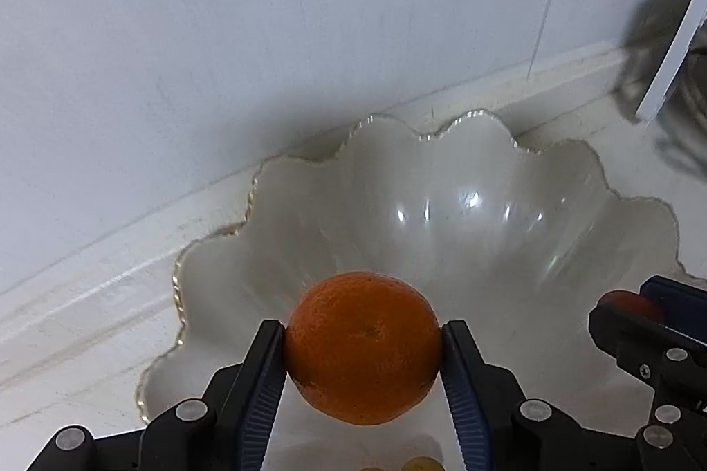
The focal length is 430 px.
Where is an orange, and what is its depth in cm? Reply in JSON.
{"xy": [361, 350], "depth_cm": 10.2}
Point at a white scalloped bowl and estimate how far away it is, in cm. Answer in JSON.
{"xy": [511, 237], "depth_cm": 24.5}
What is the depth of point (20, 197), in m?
0.151
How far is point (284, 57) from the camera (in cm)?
18.4
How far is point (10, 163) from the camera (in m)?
0.136
